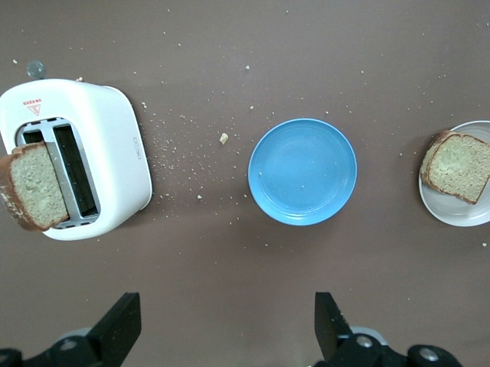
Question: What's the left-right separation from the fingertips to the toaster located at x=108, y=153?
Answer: Maybe 18.3 centimeters to the left.

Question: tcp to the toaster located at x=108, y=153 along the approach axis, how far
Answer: Looks like 25.2 centimeters.

